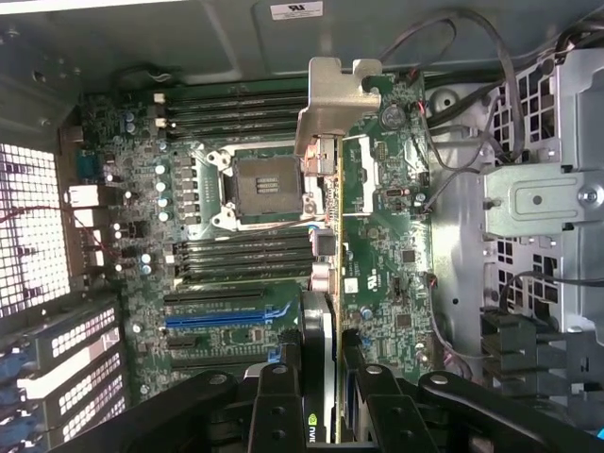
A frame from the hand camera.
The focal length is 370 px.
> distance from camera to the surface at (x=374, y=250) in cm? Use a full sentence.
The surface at (x=374, y=250) lies at roughly 33.3 cm from the camera.
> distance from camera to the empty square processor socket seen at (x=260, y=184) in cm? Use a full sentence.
The empty square processor socket seen at (x=260, y=184) lies at roughly 32.7 cm from the camera.
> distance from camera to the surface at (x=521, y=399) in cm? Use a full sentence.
The surface at (x=521, y=399) lies at roughly 26.7 cm from the camera.
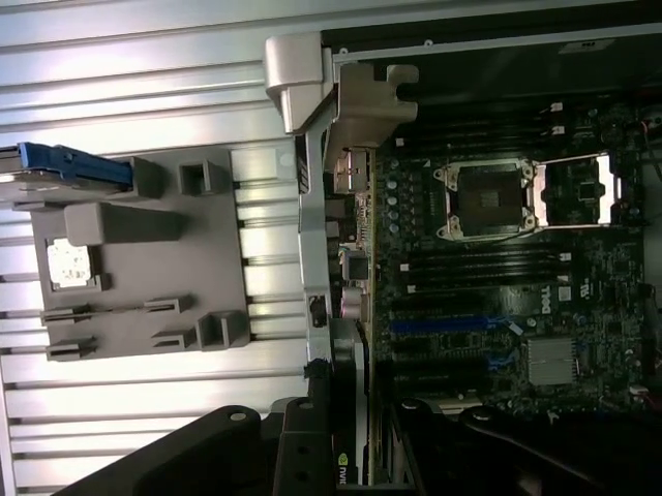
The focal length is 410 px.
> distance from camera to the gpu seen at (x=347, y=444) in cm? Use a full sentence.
The gpu seen at (x=347, y=444) lies at roughly 13.8 cm from the camera.
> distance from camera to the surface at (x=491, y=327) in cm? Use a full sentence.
The surface at (x=491, y=327) lies at roughly 38.7 cm from the camera.
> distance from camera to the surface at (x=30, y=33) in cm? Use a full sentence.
The surface at (x=30, y=33) lies at roughly 42.2 cm from the camera.
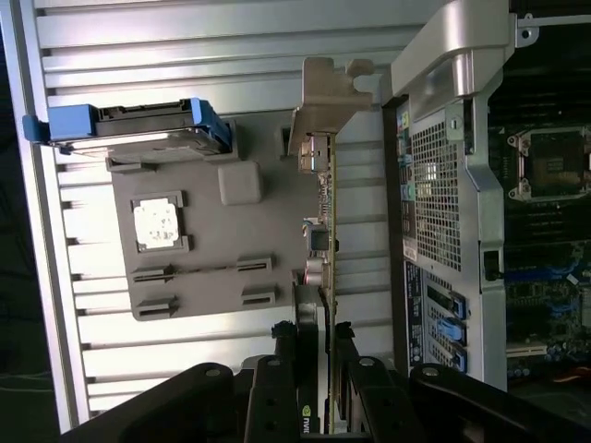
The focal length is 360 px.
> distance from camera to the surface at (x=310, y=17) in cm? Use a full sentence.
The surface at (x=310, y=17) lies at roughly 37.7 cm from the camera.
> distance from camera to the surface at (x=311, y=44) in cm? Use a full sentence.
The surface at (x=311, y=44) lies at roughly 38.1 cm from the camera.
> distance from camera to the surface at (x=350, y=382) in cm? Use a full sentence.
The surface at (x=350, y=382) lies at roughly 10.3 cm from the camera.
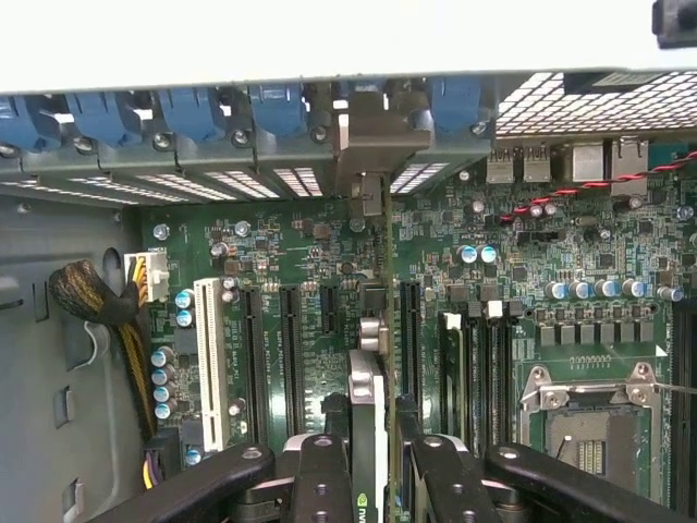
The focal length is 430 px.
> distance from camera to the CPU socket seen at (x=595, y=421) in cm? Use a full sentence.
The CPU socket seen at (x=595, y=421) lies at roughly 22.6 cm from the camera.
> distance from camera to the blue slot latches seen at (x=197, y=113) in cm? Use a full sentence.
The blue slot latches seen at (x=197, y=113) lies at roughly 9.8 cm from the camera.
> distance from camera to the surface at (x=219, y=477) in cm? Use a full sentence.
The surface at (x=219, y=477) lies at roughly 9.1 cm from the camera.
